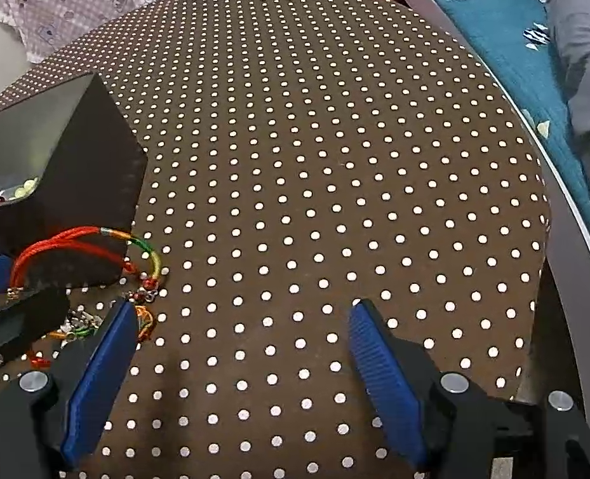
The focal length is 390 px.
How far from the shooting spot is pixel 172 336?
6.19 inches

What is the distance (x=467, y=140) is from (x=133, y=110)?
0.751 ft

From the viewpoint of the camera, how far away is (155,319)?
0.530ft

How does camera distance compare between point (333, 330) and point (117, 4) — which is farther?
point (117, 4)

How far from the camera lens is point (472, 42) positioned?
0.72m

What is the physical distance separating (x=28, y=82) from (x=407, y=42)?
0.42 m

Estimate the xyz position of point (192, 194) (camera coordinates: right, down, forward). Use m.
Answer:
(-0.054, -0.024, 0.201)

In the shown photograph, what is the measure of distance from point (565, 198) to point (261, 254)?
1.778 feet

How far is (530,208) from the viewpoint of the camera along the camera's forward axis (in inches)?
6.23

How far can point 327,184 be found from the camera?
18.8 cm

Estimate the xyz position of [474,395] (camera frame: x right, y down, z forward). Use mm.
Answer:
(40, 34, 75)

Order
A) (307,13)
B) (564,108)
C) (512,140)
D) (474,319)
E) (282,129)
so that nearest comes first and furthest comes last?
(474,319)
(512,140)
(282,129)
(307,13)
(564,108)

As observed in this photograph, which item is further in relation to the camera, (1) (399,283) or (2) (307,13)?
(2) (307,13)

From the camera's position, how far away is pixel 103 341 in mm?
90

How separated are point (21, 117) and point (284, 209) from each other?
172mm

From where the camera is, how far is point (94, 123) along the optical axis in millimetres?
167

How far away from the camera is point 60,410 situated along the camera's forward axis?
2.57 inches

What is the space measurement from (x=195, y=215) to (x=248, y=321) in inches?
2.61

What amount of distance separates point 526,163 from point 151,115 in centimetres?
23.9

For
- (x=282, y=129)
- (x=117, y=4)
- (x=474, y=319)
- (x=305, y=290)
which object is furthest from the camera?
(x=117, y=4)

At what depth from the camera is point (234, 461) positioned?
124mm

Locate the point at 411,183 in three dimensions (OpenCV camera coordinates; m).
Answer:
(0.056, -0.025, 0.179)
